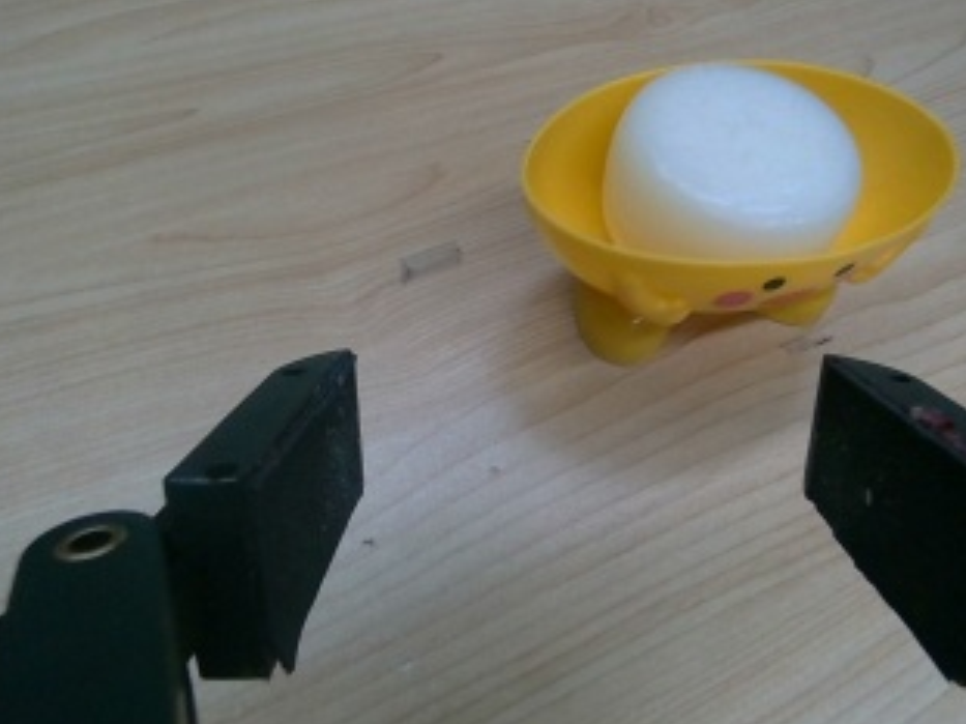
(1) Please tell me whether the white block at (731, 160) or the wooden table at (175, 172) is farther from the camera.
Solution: wooden table
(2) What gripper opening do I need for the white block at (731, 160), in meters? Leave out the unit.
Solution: 0.064
